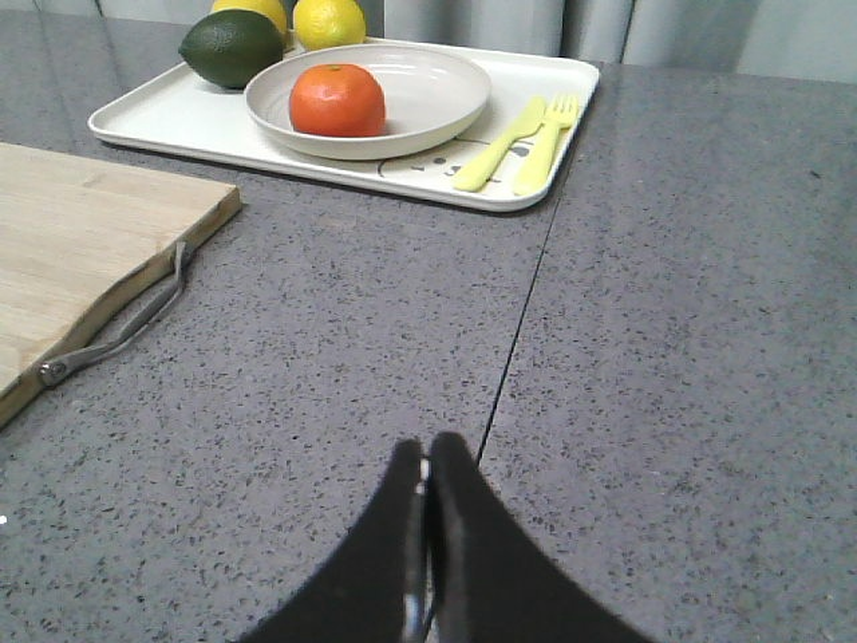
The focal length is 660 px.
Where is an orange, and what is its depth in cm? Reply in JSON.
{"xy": [335, 99], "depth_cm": 46.7}
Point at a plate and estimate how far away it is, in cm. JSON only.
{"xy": [435, 93], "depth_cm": 60.1}
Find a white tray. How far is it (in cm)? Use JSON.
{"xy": [180, 114], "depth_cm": 56.9}
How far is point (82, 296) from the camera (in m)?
0.352
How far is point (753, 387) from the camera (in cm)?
32.0
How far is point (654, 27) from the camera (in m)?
0.638
